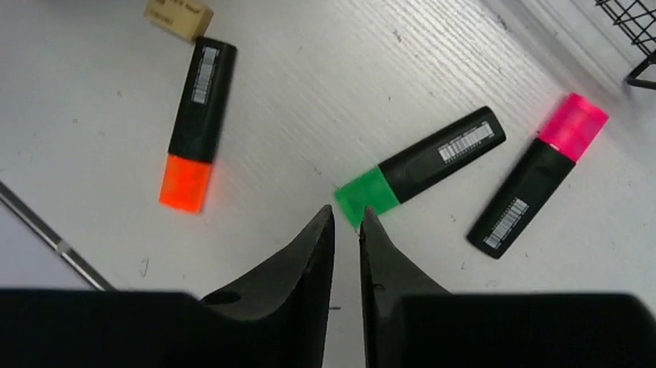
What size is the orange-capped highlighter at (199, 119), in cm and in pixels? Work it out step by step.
Actual span ≈ 10.3 cm
Opposite edges: (177, 208), (219, 41)
Span in pixels = √((219 - 177)² + (208 - 41)²) = 172 px
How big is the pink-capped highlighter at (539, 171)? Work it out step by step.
Actual span ≈ 10.4 cm
Opposite edges: (483, 250), (590, 102)
Span in pixels = √((590 - 483)² + (250 - 102)²) = 183 px
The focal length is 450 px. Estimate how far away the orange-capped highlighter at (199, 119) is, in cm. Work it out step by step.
Distance = focal length · actual span / span in pixels = 450 · 10.3 / 172 = 26.9 cm
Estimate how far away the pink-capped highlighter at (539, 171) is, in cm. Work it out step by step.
Distance = focal length · actual span / span in pixels = 450 · 10.4 / 183 = 25.6 cm
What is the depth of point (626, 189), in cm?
26.7
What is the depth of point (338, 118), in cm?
27.3
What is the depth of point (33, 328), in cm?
3.2
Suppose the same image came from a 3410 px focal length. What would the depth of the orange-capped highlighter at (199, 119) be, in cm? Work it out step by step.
Distance = focal length · actual span / span in pixels = 3410 · 10.3 / 172 = 204.2 cm
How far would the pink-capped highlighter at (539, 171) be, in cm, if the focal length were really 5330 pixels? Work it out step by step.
Distance = focal length · actual span / span in pixels = 5330 · 10.4 / 183 = 302.9 cm
